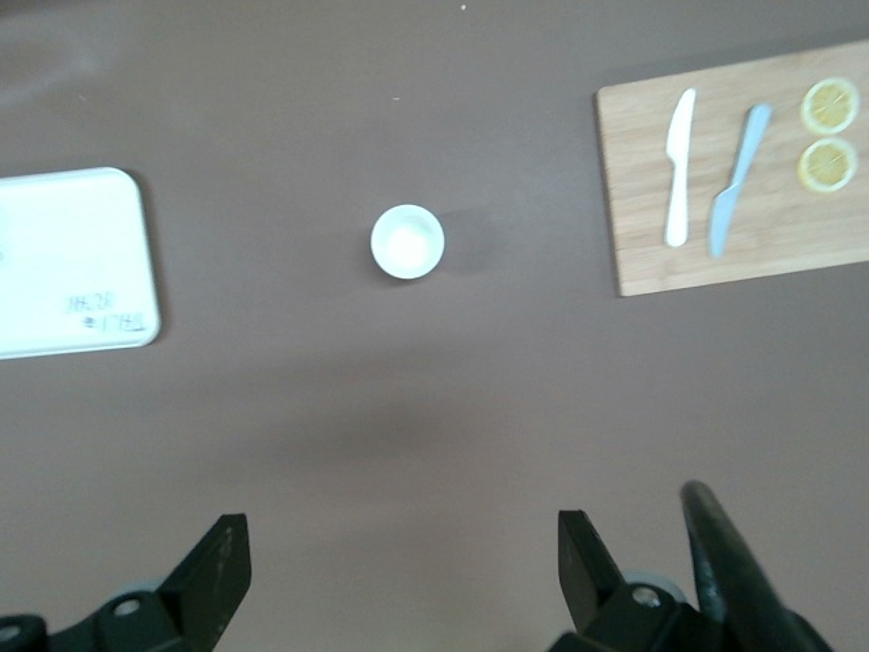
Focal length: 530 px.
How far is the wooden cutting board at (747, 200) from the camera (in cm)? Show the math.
Physical size ~ 24.1 cm
Opposite edges: (728, 65), (759, 276)
Size in pixels = sqrt((759 - 728)**2 + (276 - 65)**2) = 213 px
Depth = focal length * physical size / size in pixels = 530 * 24.1 / 213 = 60.0 cm
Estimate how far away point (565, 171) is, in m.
0.61
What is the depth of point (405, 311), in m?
0.65
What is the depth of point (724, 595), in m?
0.10
